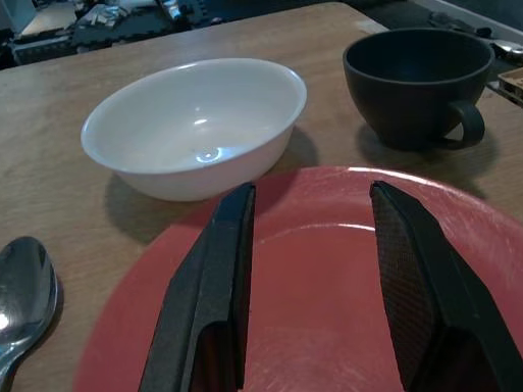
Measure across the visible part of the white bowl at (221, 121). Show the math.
True span ≈ 13.8 cm
Endpoints: (98, 163), (306, 93)
Apparent span = √((306 − 98)² + (163 − 93)²) = 219 px
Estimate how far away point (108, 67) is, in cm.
52.0
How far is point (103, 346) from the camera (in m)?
0.185
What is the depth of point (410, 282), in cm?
7.9
